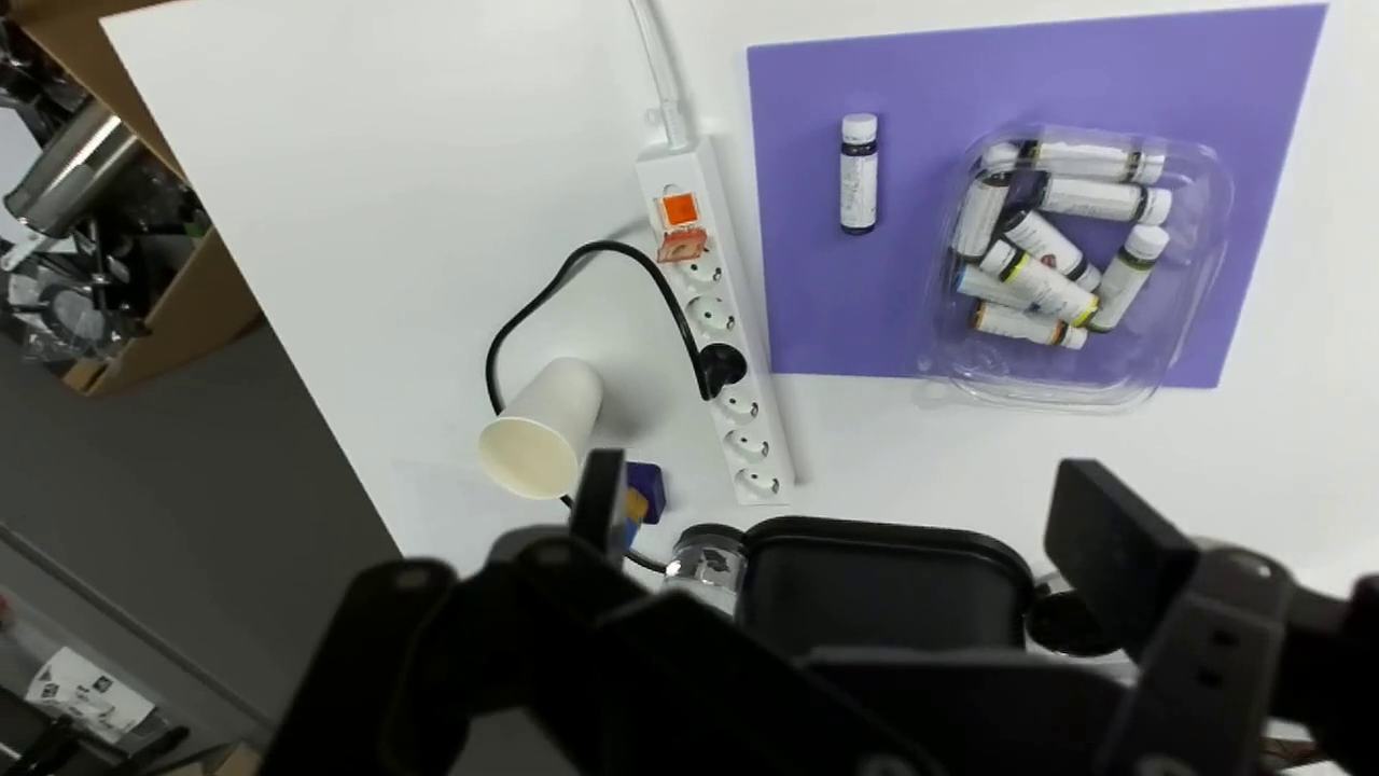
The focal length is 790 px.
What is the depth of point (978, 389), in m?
0.634
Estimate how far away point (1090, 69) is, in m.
0.481
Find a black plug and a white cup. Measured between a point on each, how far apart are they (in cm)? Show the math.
Black plug: at (721, 364), depth ~ 62.6 cm
White cup: at (565, 404), depth ~ 66.2 cm
Gap across the image ~ 13.4 cm
Depth gap = 66.2 - 62.6 = 3.6 cm
Distance = sqrt(gap across the image**2 + depth gap**2) = sqrt(13.4**2 + 3.6**2) = 13.9 cm
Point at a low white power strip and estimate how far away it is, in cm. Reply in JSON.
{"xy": [743, 324], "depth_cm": 61.6}
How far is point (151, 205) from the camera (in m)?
1.235
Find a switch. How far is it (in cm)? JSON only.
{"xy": [679, 207], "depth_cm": 56.1}
